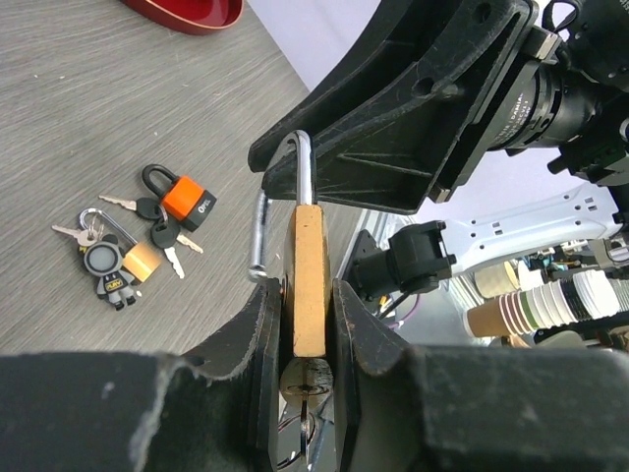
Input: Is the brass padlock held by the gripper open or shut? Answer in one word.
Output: Open
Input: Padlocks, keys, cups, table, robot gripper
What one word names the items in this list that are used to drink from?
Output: Cups
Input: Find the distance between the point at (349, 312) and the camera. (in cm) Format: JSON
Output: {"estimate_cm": 10.5}
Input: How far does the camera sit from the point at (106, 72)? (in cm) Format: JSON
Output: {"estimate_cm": 37.8}
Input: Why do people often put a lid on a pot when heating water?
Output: To heat it faster
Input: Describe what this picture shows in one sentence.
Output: A robot gripper holds a brass padlock above a grey wood-grain table with other padlocks and keys on it, while another black gripper reaches in from the upper right and stacks of cups stand in the background.
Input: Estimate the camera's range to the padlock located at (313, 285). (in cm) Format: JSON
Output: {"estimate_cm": 10.9}
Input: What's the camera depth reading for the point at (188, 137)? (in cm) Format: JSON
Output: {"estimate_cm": 43.1}
